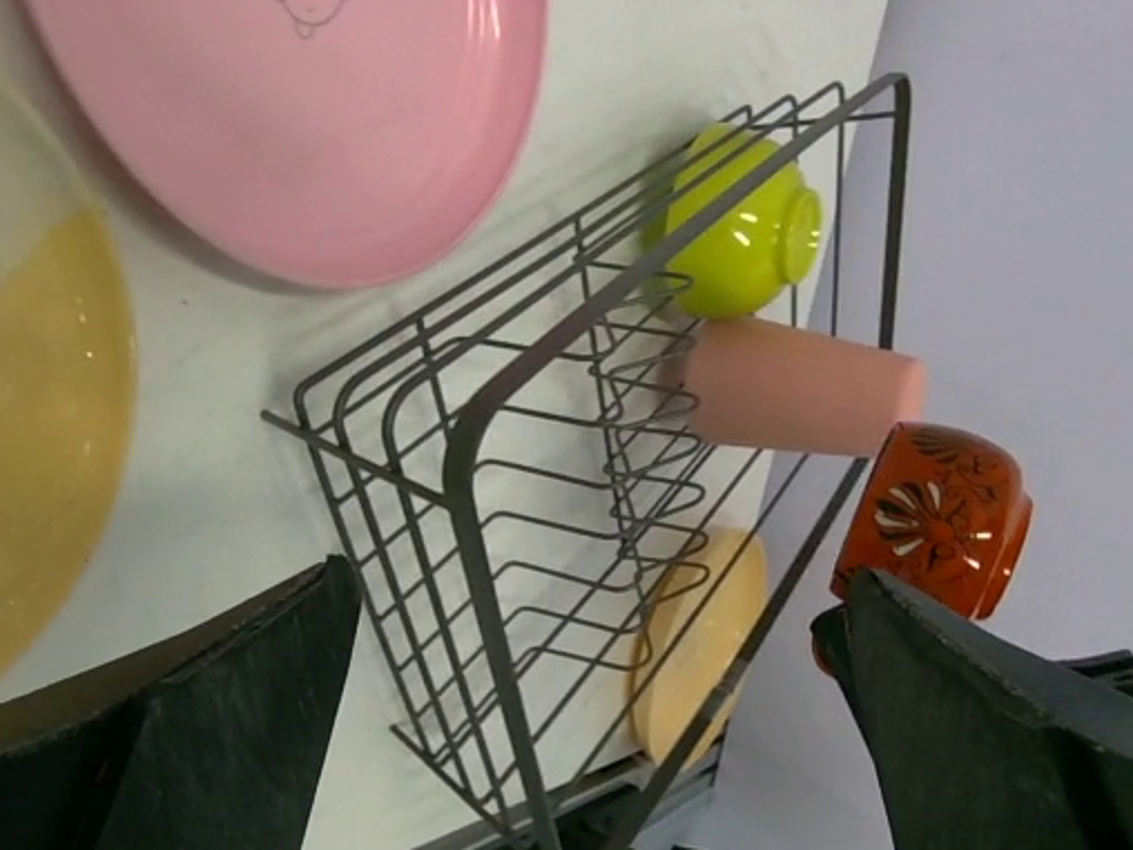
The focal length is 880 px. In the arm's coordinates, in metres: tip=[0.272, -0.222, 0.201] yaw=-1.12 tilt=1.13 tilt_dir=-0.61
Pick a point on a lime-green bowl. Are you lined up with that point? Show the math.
Lime-green bowl: pixel (763, 244)
Going straight down, the gripper lands at: (14, 403)
Gap right in the picture ≈ 0.346 m
Gap up in the picture ≈ -0.001 m
Picture right, in the arm's axes = (cos(yaw), sin(yaw)) = (cos(-1.12), sin(-1.12)) = (0.436, -0.900)
Picture up, in the arm's axes = (-sin(yaw), cos(yaw)) = (0.900, 0.436)
Move = gap right · picture right + gap up · picture up = 0.346 · (0.436, -0.900) + (-0.001) · (0.900, 0.436) = (0.150, -0.312) m
Goal = tip + move = (0.272, -0.222) + (0.150, -0.312) = (0.422, -0.534) m
Length of the move = √(0.150² + (-0.312)²) = 0.346 m
Lined up (within 0.02 m)? 0.346 ≥ 0.02, so no
